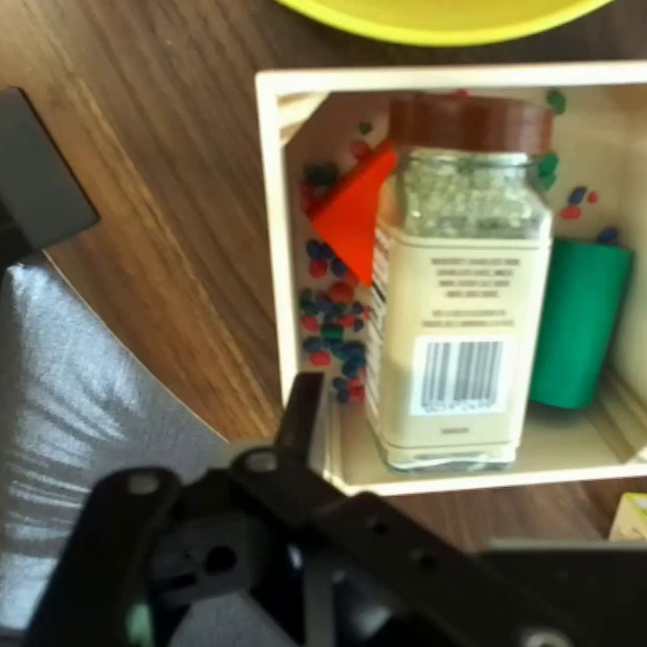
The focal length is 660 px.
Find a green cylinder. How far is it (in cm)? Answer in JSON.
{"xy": [581, 324], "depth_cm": 23.7}
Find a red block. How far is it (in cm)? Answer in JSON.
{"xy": [355, 214], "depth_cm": 20.2}
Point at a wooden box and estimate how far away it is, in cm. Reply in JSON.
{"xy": [504, 75], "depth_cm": 17.1}
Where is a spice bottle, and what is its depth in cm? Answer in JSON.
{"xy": [458, 306], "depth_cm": 17.1}
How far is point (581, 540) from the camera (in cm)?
32.0
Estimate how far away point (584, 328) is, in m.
0.237
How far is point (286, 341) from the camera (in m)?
0.198
